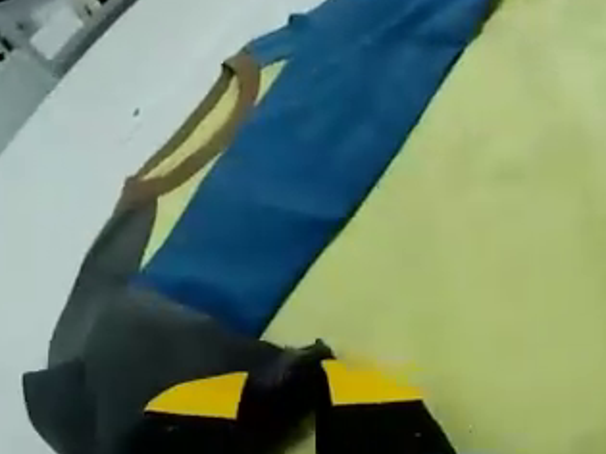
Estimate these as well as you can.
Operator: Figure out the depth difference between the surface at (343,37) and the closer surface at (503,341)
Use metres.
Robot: roughly 0.127 m
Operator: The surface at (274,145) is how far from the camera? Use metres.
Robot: roughly 0.217 m
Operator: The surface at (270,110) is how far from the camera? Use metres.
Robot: roughly 0.237 m
